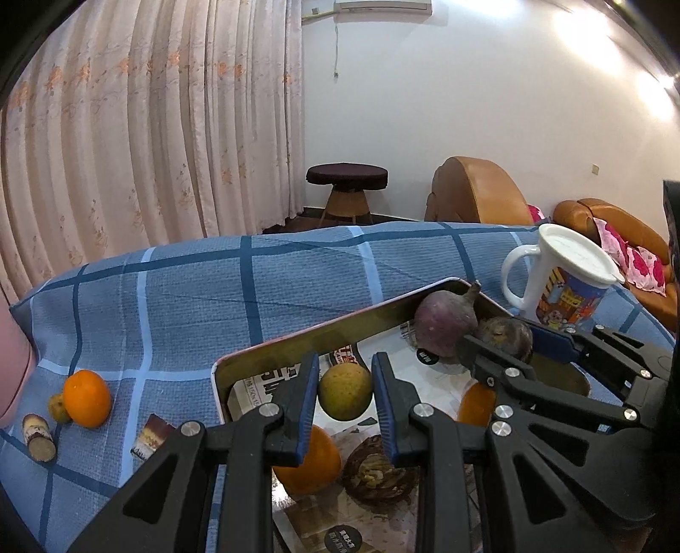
* **nearest pick (point x=258, y=444, point x=214, y=359):** point x=258, y=444
* **greater camera distance (point x=456, y=286, point x=432, y=333):** point x=456, y=286
* **point x=139, y=355 depth (from camera):** 17.5 cm
* **range to point x=368, y=233:** 24.2 cm
* **point x=260, y=352 depth from viewpoint:** 14.6 cm
